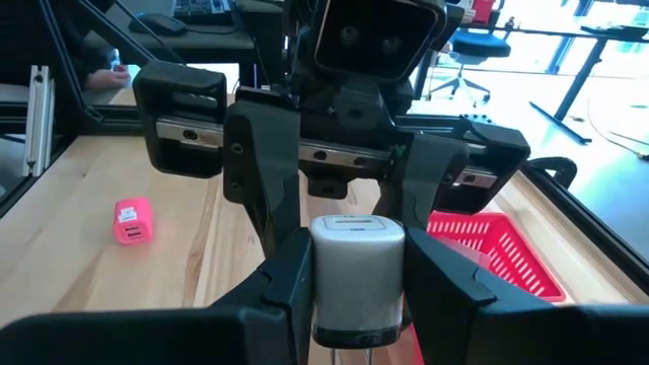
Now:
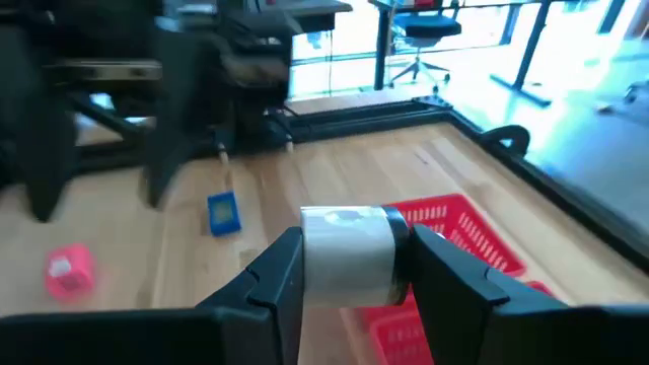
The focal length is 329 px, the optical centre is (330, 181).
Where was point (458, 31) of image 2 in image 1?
[507, 54]
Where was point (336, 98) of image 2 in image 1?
hidden
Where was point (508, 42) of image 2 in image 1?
[555, 71]
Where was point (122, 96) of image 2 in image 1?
moved
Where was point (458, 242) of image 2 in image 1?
[494, 259]
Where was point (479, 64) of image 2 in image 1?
[520, 89]
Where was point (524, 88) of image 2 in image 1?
[565, 121]
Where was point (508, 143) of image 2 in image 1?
[553, 174]
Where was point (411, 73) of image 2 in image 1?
[450, 88]
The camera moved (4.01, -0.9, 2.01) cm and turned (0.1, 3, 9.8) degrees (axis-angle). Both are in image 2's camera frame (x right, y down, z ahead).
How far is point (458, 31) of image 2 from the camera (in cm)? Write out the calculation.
Same point in image 1: (507, 54)
Lens distortion: small
With the camera's turn undone = (507, 54) rotated by (-0.1, -3, -9.8) degrees = (462, 32)
Parallax in x = 462 - 458 = 4 px, too small to triangulate
Depth ≈ 276.3 cm
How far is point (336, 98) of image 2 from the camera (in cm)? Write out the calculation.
Same point in image 1: hidden, so can't triangulate
Depth ≈ 71.5 cm
